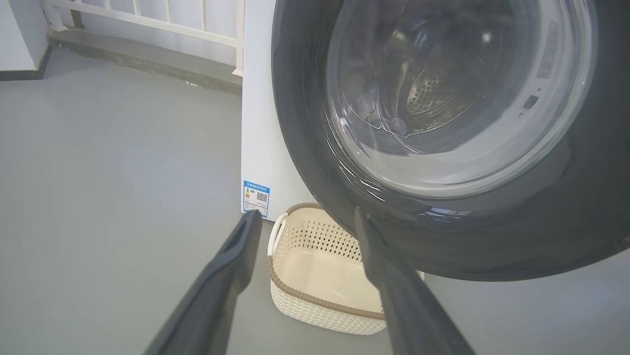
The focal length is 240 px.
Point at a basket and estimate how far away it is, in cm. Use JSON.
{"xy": [315, 310], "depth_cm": 38.7}
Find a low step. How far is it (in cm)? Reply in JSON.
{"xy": [152, 62], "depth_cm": 105.5}
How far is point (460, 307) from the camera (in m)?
0.54
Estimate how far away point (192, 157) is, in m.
0.75
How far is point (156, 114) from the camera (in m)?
0.90
